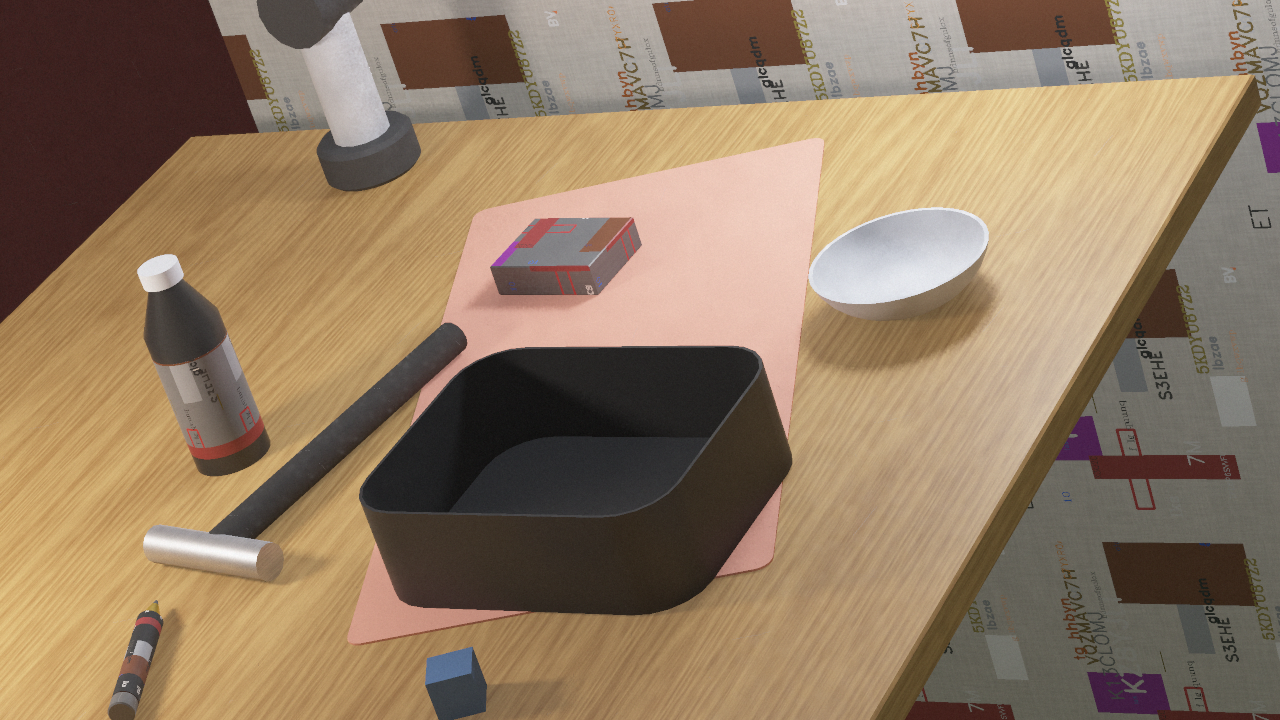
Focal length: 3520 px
What is the distance between the camera and the bottle @ (200,372)? Answer in m. No need to be exact. Just the number.

2.5

Straight-line distance, the spot at (694,298) to the spot at (171,270)? Answer in m. No need to be exact. Just the number.

0.4

Does the hammer @ (300,473) sit beyond the 3 m mark from the camera?

No.

In this photo, does the box @ (566,256) lie less than 2 m from the point the shot was taken from?

No.

